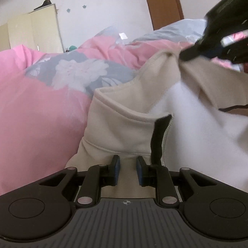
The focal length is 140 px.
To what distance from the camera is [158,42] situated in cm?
28.9

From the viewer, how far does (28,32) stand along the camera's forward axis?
1.23 metres

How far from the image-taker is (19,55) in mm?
285

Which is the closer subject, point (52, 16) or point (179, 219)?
point (179, 219)

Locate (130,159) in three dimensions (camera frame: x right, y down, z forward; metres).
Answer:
(0.006, 0.034, 0.135)

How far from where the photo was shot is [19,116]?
159mm

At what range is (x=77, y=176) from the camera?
8.9cm

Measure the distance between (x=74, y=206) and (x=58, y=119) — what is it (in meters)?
0.13

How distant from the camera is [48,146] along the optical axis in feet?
0.48

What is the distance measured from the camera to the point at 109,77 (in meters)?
0.21

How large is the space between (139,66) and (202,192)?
0.903 feet

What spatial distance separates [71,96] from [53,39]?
182.0 centimetres

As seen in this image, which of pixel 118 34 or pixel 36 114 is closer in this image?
pixel 36 114

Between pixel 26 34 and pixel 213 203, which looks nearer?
pixel 213 203

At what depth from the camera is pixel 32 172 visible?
0.13 m

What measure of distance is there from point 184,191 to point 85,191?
60 mm

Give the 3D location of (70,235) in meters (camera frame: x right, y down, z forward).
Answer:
(-0.020, 0.042, 0.039)
